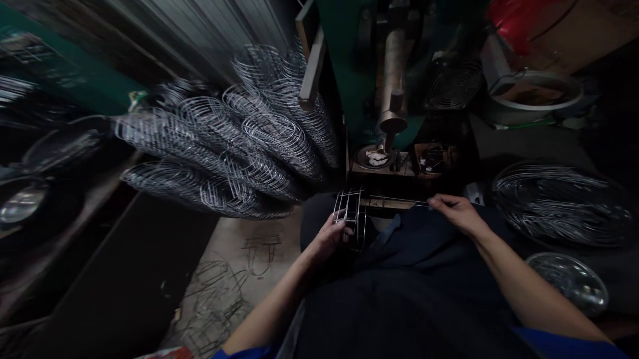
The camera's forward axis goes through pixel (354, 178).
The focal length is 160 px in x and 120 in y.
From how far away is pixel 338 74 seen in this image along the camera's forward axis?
512mm

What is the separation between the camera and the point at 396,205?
2.795ft

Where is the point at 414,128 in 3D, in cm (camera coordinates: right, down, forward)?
(29.0, -31.9, 75.0)

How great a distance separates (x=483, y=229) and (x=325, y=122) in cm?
63.5

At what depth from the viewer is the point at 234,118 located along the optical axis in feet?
1.856

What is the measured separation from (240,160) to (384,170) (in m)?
0.674

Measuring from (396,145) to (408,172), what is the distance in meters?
0.221

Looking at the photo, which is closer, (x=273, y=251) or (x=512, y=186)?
(x=512, y=186)

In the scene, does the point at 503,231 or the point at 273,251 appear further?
the point at 273,251

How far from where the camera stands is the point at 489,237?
0.285m

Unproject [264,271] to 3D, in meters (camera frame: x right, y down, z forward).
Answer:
(-0.515, 0.705, 0.900)

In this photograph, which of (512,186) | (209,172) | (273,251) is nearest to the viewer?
(512,186)

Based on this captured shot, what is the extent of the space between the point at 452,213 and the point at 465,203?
1.46 inches

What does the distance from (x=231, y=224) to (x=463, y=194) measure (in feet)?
4.699

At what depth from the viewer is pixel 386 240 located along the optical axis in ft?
1.699

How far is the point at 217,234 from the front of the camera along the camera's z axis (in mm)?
1067

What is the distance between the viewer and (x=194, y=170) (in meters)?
0.615

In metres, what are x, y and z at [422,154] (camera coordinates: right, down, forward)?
(0.383, -0.183, 0.873)

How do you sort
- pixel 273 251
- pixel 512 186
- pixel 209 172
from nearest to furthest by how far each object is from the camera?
pixel 512 186 < pixel 209 172 < pixel 273 251

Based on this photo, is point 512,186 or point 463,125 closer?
point 512,186

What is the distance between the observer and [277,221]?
1.012 metres

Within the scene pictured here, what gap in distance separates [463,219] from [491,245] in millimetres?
71

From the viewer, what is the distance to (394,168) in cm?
86.4
